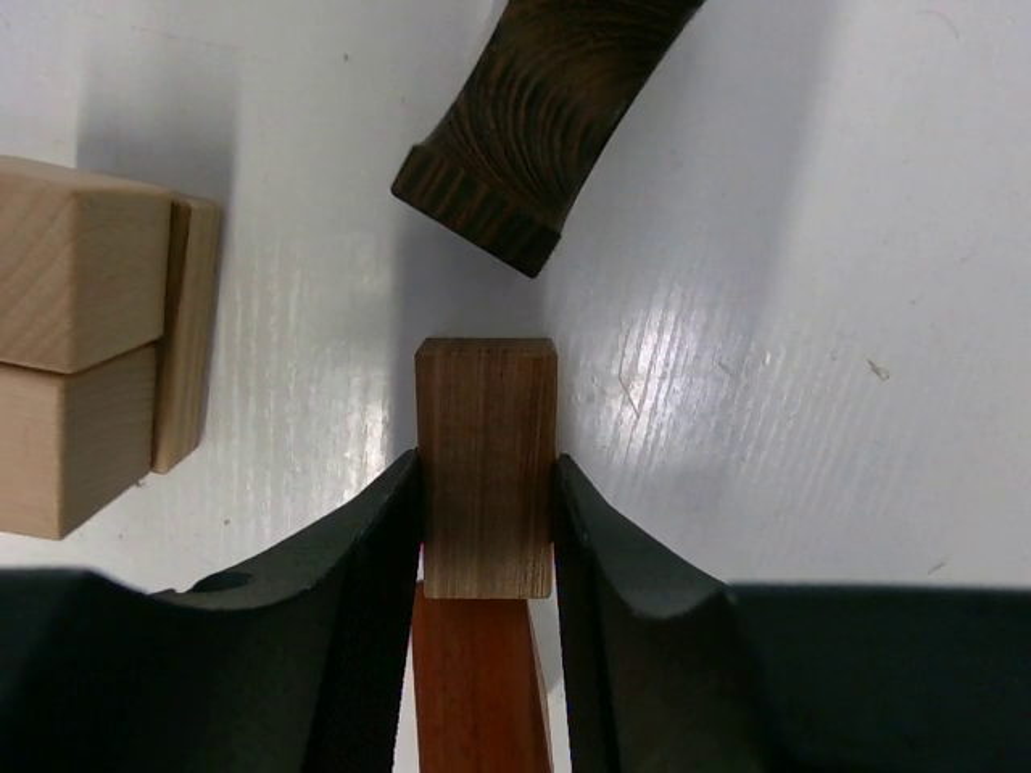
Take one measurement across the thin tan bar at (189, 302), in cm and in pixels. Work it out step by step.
Real span ≈ 5.8 cm
Edge pixels: (176, 464), (199, 199)
Apparent span = √((199 - 176)² + (464 - 199)²) = 266 px
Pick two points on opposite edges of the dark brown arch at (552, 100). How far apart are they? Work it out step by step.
Real span ≈ 2.8 cm
Edge pixels: (480, 57), (611, 136)
Apparent span = √((611 - 480)² + (136 - 57)²) = 153 px
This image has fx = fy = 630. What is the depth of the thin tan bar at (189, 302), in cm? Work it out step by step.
Depth = focal length × real span / apparent span = 630 × 5.8 / 266 = 13.7 cm
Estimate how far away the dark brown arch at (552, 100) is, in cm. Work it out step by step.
Depth = focal length × real span / apparent span = 630 × 2.8 / 153 = 11.5 cm
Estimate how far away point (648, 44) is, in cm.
11.0
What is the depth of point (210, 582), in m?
0.076
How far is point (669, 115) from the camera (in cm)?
12.9
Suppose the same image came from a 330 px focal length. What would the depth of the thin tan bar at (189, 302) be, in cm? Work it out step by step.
Depth = focal length × real span / apparent span = 330 × 5.8 / 266 = 7.2 cm
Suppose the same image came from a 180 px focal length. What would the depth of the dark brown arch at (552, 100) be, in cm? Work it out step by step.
Depth = focal length × real span / apparent span = 180 × 2.8 / 153 = 3.3 cm
